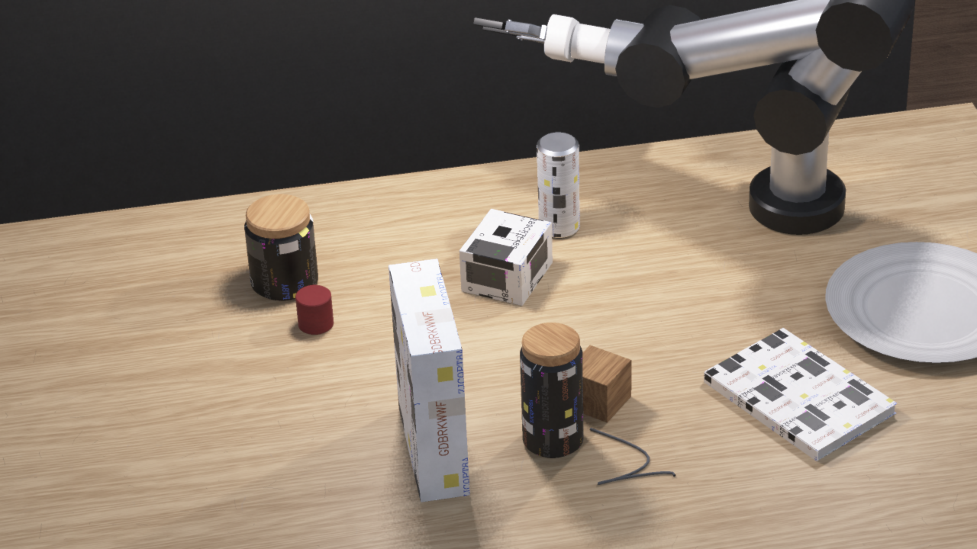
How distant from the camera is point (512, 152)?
11.661 feet

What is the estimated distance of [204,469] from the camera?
2726 mm

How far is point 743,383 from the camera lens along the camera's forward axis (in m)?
2.793

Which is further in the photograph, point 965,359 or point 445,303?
point 965,359

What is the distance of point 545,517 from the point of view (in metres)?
2.641

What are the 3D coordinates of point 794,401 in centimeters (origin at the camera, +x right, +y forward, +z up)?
(35.5, 276.3, -14.7)

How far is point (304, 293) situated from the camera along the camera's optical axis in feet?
9.558

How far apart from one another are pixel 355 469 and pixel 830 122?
0.751m

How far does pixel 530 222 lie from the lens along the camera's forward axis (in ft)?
9.799

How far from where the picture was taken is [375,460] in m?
2.729

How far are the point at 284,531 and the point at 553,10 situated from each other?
1.078m

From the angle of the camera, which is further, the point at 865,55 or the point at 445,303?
the point at 865,55

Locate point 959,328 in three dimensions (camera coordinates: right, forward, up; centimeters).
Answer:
(57.0, 288.2, -6.5)

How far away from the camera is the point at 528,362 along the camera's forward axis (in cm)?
265.0

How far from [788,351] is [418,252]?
511 millimetres

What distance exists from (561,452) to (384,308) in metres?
0.365

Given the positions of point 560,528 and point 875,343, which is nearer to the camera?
point 560,528

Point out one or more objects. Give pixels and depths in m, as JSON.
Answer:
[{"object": "plate", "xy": [909, 300], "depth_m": 2.929}]
